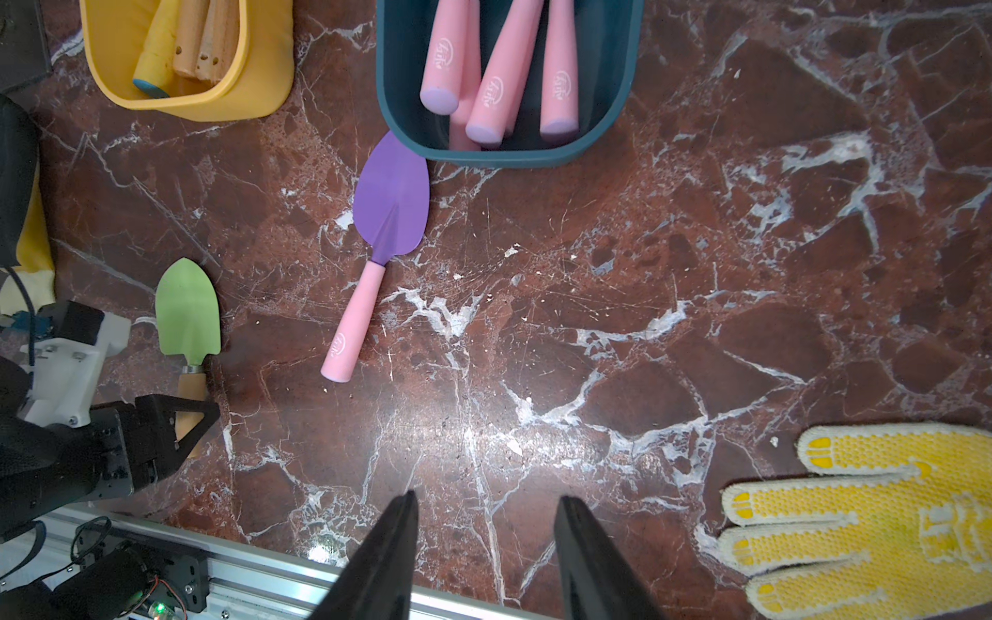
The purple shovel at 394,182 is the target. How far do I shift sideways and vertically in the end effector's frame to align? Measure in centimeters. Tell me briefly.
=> Move 8.0 cm left and 4.7 cm up.
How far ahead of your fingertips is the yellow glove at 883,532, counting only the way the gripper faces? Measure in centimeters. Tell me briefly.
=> About 9.5 cm, forward only.
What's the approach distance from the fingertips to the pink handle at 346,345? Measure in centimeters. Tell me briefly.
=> That'd be 19.3 cm.
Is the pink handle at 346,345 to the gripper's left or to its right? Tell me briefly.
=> Hmm, left.
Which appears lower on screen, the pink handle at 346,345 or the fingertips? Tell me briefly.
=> In the photo, the fingertips appear lower than the pink handle at 346,345.
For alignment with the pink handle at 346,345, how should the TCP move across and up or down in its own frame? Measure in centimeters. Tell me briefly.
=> You'd move 12.2 cm left and 7.1 cm down.
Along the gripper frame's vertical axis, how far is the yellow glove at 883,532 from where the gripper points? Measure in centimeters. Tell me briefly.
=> You'd move 15.3 cm down.
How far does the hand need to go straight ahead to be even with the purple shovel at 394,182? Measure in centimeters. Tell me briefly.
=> Still 25.1 cm.
